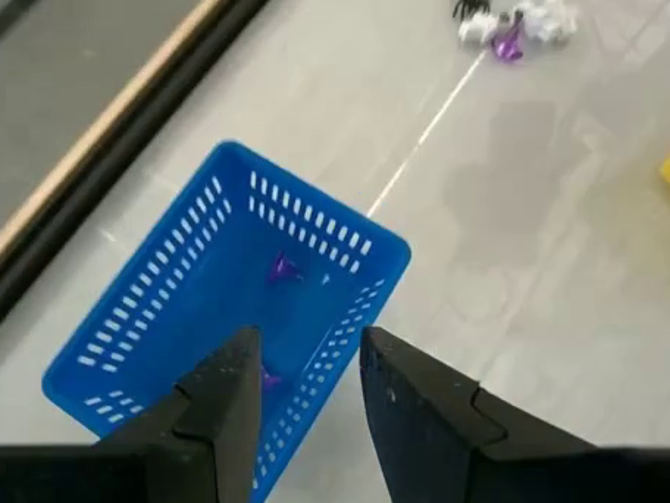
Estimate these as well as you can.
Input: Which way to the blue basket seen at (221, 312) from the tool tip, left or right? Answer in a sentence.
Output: The side of the gripper that the blue basket seen at (221, 312) is on is the left.
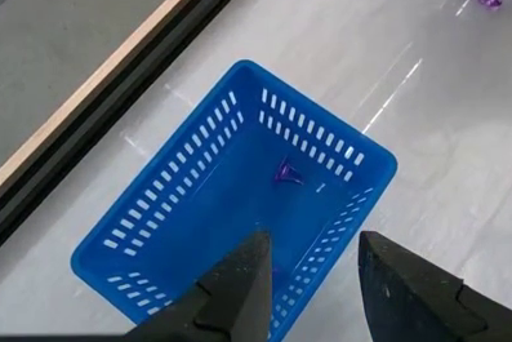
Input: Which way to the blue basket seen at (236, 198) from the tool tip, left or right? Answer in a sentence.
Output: The side of the gripper that the blue basket seen at (236, 198) is on is the left.
